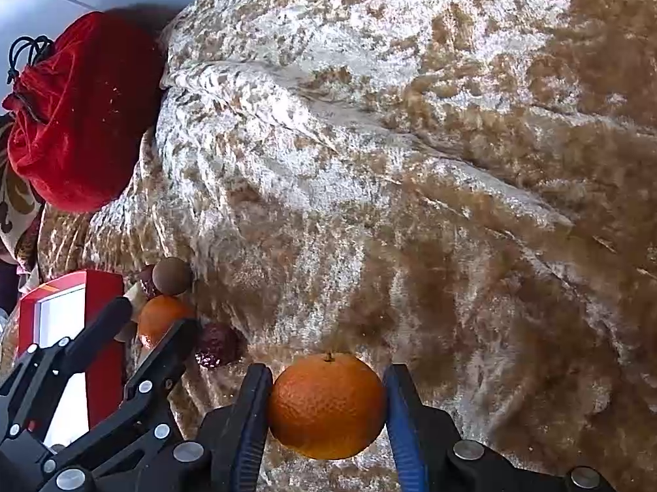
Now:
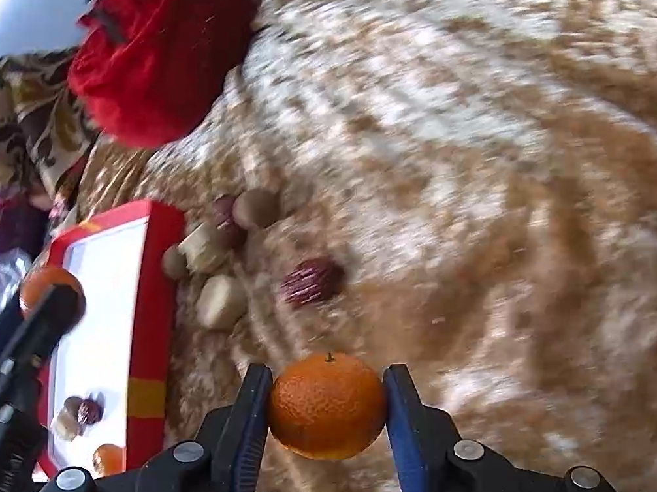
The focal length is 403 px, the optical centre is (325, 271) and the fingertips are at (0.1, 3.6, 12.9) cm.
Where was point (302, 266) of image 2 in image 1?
[211, 330]
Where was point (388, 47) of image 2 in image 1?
[258, 113]
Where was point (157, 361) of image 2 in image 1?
[111, 413]
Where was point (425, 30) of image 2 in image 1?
[283, 96]
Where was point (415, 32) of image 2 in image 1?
[276, 98]
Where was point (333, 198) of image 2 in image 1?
[227, 267]
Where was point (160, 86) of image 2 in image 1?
[79, 162]
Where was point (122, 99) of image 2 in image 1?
[49, 176]
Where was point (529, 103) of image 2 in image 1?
[377, 169]
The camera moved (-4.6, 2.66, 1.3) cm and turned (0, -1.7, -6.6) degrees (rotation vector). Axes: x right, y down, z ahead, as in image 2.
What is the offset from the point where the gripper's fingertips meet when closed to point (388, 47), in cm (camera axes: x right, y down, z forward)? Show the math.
In image 1: (258, 113)
Lens distortion: too large to triangulate
Depth by eye ≈ 16.1 cm
Right of the camera ≈ 2.9 cm
Down from the camera ≈ -10.1 cm
From the fingertips = (right, down, depth) − fingertips = (2.9, -10.1, 16.1) − (0.1, 3.6, 12.9) = (2.8, -13.7, 3.2) cm
Between the fingers? no
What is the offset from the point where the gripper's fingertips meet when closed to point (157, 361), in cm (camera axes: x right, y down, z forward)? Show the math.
In image 1: (111, 413)
Lens distortion: too large to triangulate
Depth by eye ≈ 23.1 cm
Right of the camera ≈ -10.5 cm
Down from the camera ≈ 5.6 cm
From the fingertips = (right, down, depth) − fingertips = (-10.5, 5.6, 23.1) − (0.1, 3.6, 12.9) = (-10.6, 2.0, 10.2) cm
Between the fingers? no
